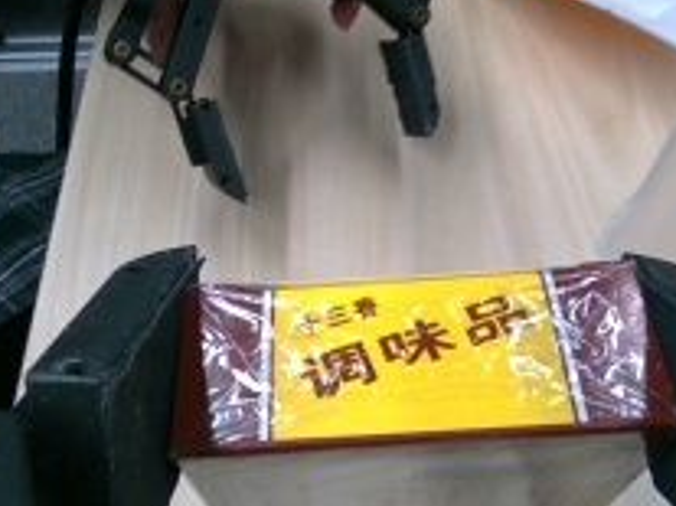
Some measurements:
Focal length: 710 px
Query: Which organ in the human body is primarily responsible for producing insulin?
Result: The pancreas
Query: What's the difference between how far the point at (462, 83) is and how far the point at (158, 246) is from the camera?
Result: It's 0.049 m deeper.
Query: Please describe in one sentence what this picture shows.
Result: A dark red and yellow box with Chinese lettering, wrapped in shiny clear film, is held between two black gripper jaws, with another black mechanical gripper above a light wooden surface.
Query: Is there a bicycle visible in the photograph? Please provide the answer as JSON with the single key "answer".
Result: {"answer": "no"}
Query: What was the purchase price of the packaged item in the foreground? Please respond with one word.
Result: Unknown
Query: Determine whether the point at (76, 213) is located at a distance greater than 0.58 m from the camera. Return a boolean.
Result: False
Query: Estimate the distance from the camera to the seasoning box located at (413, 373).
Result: 0.083 m, roughly.
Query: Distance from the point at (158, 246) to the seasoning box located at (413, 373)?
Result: Around 0.222 m.
